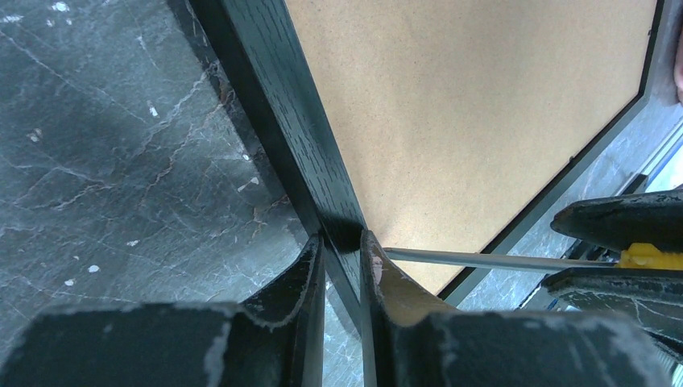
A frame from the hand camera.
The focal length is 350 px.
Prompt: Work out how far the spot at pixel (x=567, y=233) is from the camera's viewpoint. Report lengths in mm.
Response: 107mm

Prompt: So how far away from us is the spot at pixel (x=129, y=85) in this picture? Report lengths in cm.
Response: 10.4cm

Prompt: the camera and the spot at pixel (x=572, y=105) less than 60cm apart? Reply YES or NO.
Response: YES

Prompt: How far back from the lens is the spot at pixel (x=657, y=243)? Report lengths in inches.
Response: 3.6in

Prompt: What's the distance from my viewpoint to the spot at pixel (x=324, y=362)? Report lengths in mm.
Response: 202mm

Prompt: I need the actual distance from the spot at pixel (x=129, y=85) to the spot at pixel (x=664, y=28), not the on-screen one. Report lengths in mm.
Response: 477mm

